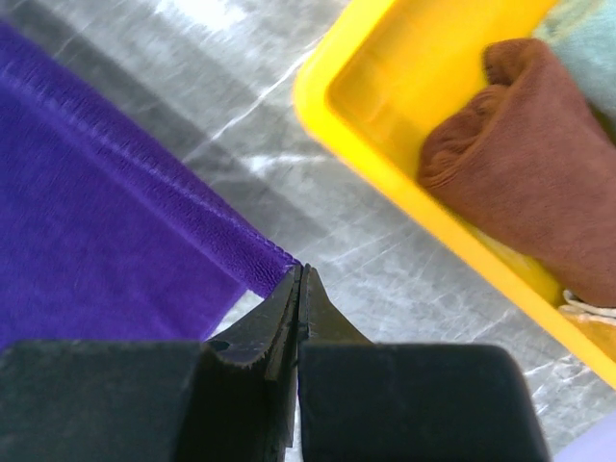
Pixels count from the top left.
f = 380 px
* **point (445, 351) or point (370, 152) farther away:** Point (370, 152)
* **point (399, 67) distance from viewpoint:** 20.2 centimeters
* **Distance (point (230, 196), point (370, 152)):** 9.8 centimeters
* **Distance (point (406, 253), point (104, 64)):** 20.3 centimeters
